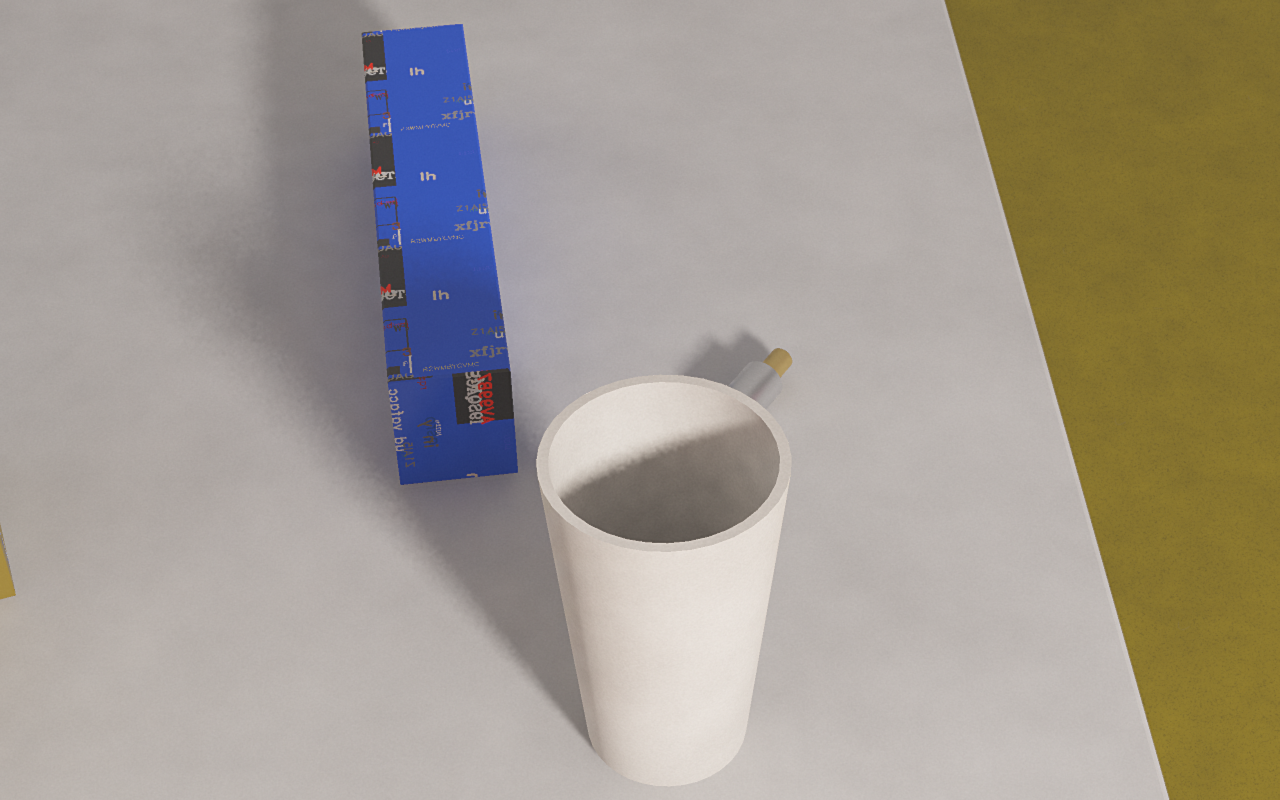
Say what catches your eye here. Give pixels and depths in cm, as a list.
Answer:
- box (436, 260): 73.2 cm

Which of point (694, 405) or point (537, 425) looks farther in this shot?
point (537, 425)

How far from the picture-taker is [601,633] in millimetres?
582

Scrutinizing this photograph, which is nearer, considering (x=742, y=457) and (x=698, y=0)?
(x=742, y=457)

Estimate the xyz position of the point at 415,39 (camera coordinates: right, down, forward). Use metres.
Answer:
(-0.084, -0.136, 0.830)

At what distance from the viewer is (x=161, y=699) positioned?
0.65 metres

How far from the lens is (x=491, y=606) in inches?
26.73

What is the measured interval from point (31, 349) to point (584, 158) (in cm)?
22.0

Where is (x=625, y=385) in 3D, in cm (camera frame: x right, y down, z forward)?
(-0.4, -0.4, 59.4)

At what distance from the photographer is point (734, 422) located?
0.59m

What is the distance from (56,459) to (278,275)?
0.373 feet

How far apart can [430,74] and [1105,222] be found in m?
1.46

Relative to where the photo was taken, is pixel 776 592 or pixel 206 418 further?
pixel 206 418

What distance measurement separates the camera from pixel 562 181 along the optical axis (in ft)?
2.75

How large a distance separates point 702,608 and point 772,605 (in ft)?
0.37

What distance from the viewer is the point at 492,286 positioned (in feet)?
2.37

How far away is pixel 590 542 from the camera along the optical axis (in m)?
0.55

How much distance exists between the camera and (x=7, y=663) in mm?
665
